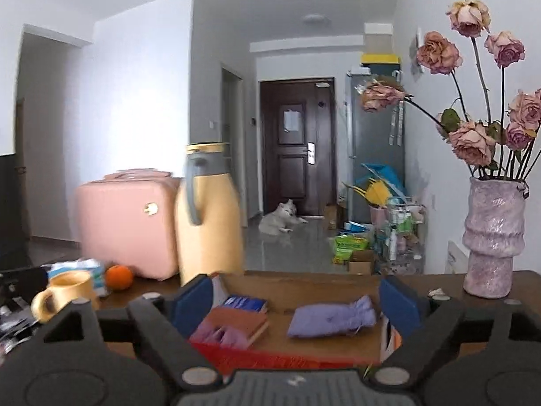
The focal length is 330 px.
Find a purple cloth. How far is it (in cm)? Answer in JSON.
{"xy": [312, 321], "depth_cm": 49.3}
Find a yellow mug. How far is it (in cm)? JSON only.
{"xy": [70, 285], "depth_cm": 52.4}
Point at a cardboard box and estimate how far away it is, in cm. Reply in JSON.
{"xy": [361, 263], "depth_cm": 226.7}
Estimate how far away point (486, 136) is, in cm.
42.6
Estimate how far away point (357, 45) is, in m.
4.24
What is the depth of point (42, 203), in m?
3.32
